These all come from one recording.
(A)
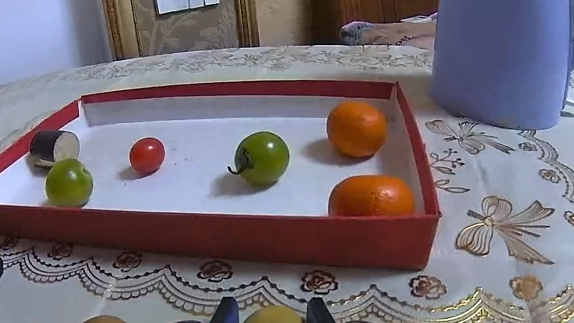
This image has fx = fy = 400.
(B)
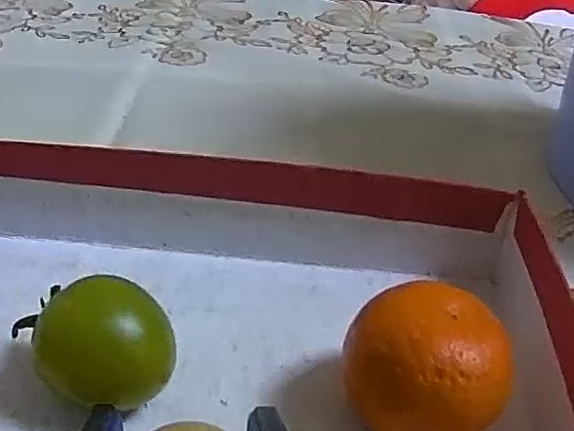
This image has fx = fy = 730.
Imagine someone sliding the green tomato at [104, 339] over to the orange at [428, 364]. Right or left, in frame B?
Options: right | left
right
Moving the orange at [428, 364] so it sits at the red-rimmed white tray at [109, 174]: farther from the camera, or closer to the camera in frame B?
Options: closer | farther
farther
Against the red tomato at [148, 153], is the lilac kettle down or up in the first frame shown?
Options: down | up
up
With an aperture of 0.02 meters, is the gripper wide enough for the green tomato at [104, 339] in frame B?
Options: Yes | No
No
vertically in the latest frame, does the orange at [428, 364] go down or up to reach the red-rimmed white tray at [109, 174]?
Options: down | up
up
